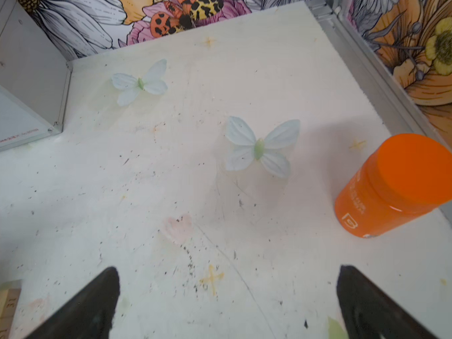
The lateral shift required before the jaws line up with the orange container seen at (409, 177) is 12.2 cm to the right.
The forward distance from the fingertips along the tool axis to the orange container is 6.3 cm.
